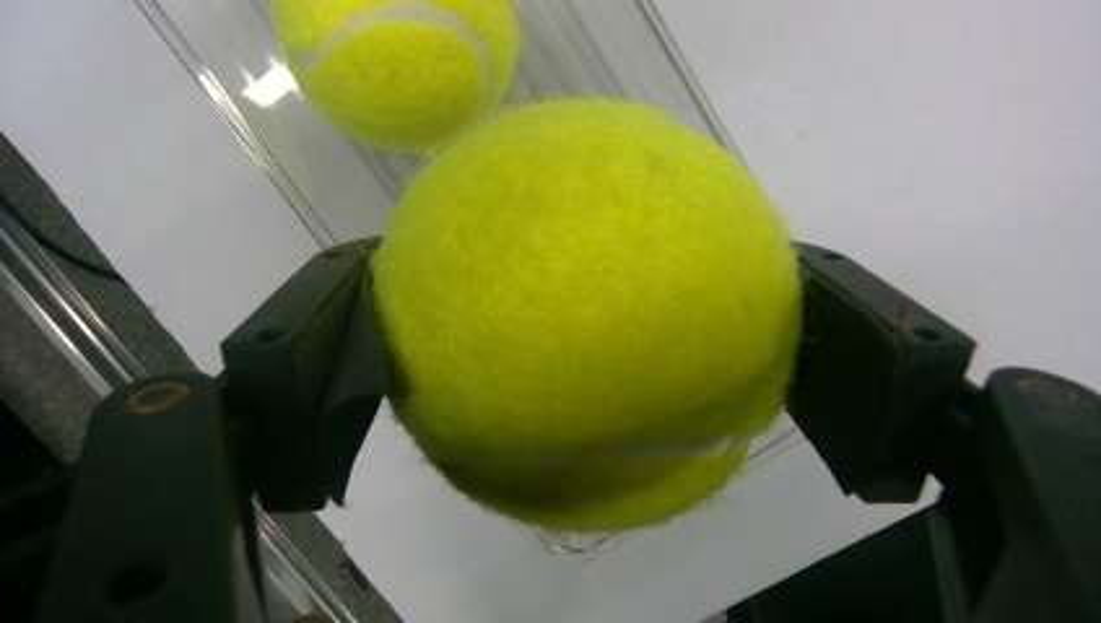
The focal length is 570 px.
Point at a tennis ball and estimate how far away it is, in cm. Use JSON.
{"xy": [585, 273], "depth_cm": 7.2}
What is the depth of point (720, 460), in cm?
8.3
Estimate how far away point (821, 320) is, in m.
0.092
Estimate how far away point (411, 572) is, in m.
0.250
